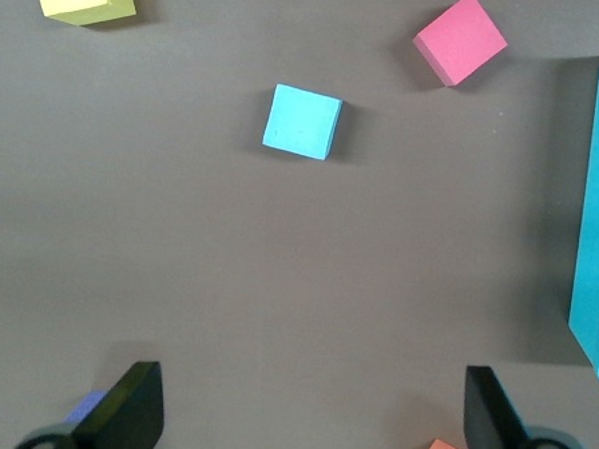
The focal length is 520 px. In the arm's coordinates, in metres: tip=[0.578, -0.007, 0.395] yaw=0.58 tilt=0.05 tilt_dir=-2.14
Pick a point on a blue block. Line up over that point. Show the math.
Blue block: pixel (302, 116)
Spot straight below the gripper: (354, 194)
Offset right in the image ≈ -0.046 m
Offset up in the image ≈ 0.083 m
Image right, in the arm's axes = (cos(yaw), sin(yaw)) = (cos(0.58), sin(0.58)) = (0.836, 0.548)
Image up, in the arm's axes = (-sin(yaw), cos(yaw)) = (-0.548, 0.836)
Move = offset right × image right + offset up × image up = -0.046 × (0.836, 0.548) + 0.083 × (-0.548, 0.836) = (-0.084, 0.044) m
Target = tip + move = (0.578, -0.007) + (-0.084, 0.044) = (0.494, 0.037) m
Distance to move = √((-0.084)² + 0.044²) = 0.095 m
Already lined up (within 0.02 m)? 0.095 ≥ 0.02, so no
